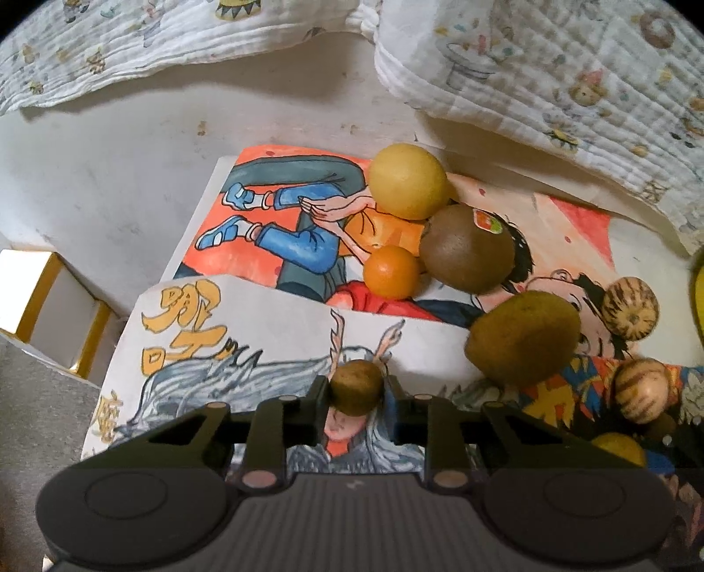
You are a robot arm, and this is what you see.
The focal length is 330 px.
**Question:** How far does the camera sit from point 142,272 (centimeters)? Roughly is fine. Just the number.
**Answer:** 52

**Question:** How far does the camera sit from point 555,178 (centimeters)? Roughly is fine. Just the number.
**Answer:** 23

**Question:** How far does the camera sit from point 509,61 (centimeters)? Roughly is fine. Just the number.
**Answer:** 13

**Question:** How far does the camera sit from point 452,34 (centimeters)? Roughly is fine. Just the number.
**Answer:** 12

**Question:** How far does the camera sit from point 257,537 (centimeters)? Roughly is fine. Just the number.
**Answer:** 4

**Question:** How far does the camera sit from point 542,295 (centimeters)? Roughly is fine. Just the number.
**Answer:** 16

